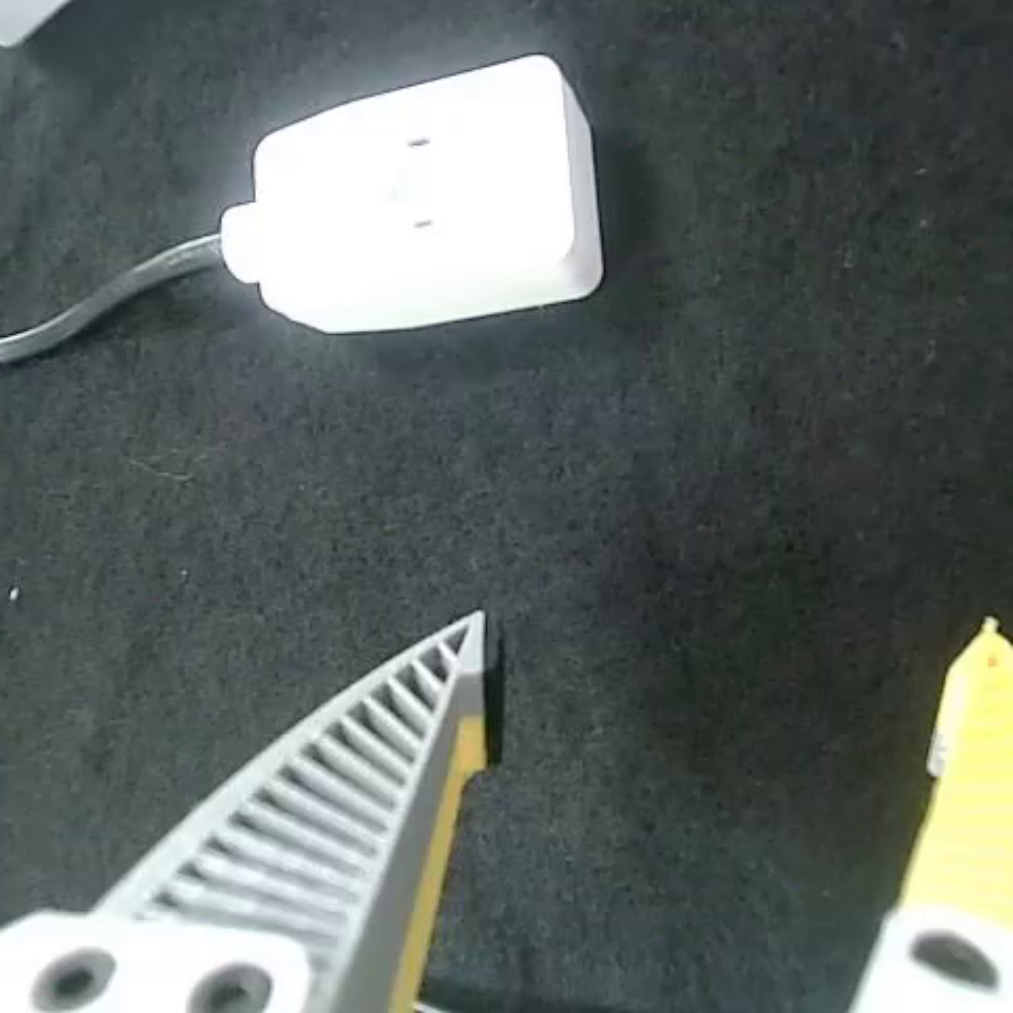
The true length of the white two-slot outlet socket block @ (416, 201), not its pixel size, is 5.1cm.
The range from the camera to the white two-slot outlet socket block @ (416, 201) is 11.7cm.
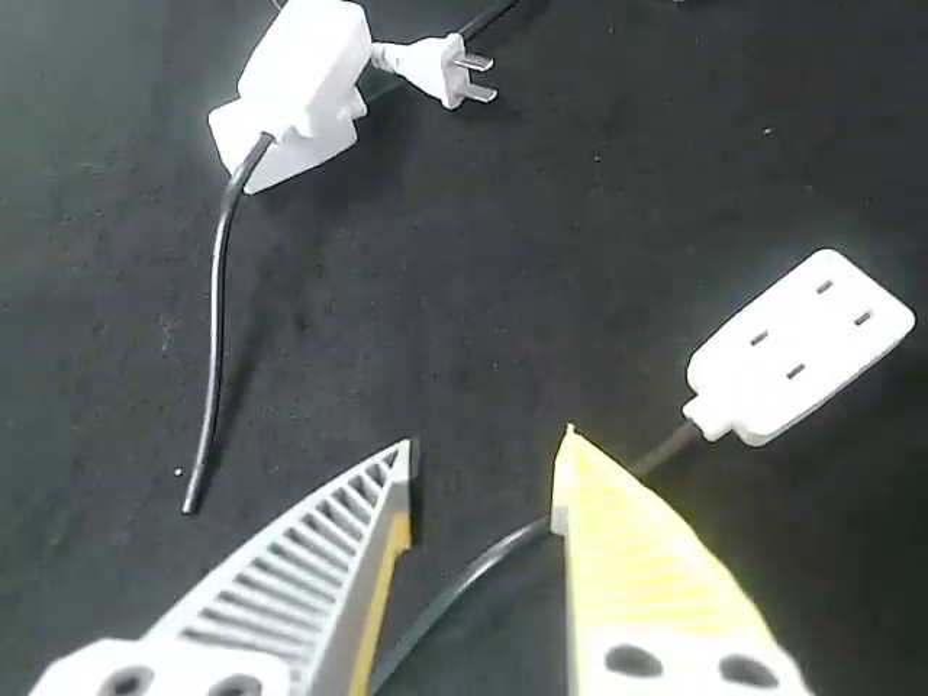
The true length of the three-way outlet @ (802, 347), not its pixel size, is 5.2cm.
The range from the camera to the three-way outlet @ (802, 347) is 15.2cm.
